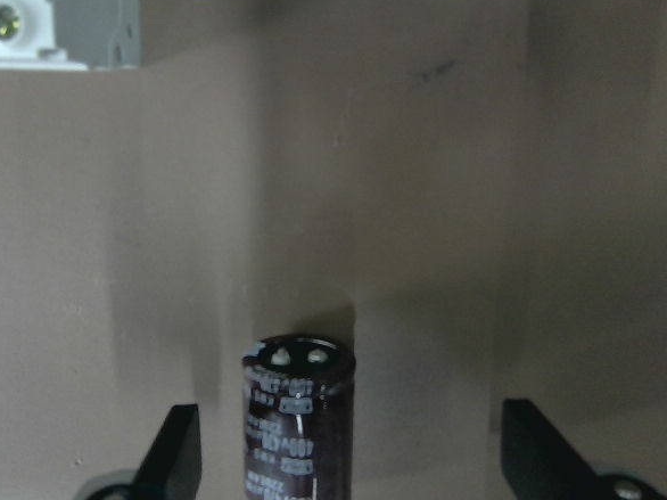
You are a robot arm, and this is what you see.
Prompt: how far are the fingertips from the capacitor? If it isn't there, say 'can't see it'.
Response: roughly 3.7 centimeters

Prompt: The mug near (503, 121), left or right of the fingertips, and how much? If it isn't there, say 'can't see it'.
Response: can't see it

